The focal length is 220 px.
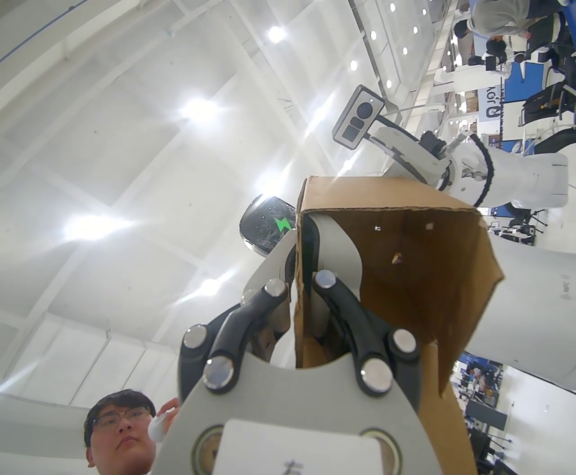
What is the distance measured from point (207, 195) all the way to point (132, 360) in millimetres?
3117

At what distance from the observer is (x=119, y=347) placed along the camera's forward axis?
3.16 metres

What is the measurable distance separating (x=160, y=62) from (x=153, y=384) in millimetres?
5156

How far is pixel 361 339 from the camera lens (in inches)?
2.50

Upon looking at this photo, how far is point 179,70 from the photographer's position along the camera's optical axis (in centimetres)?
276.6

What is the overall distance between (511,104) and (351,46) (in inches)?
121.31

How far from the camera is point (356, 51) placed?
4.27 meters

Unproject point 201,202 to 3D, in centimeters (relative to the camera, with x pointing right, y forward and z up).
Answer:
(-140.9, 325.3, 32.8)

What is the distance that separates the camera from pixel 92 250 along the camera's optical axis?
2665mm

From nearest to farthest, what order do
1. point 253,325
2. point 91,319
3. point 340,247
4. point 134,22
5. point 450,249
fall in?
point 253,325 < point 340,247 < point 450,249 < point 134,22 < point 91,319

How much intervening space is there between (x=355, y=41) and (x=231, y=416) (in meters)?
5.75

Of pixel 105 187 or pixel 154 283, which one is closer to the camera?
pixel 105 187

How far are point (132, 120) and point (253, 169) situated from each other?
69.11 inches

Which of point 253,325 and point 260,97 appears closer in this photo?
point 253,325

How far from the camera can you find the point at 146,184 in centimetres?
284.1

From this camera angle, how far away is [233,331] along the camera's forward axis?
0.225 ft

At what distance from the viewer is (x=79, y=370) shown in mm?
2697

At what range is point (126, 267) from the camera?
2928 millimetres

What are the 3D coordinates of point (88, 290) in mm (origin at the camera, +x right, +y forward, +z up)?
(-2847, 2715, -930)

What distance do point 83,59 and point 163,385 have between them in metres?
5.02

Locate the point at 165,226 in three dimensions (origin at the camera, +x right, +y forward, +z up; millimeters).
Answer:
(-1879, 3062, -39)

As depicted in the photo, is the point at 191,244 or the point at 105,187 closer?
the point at 105,187

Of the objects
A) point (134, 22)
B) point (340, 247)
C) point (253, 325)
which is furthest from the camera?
point (134, 22)
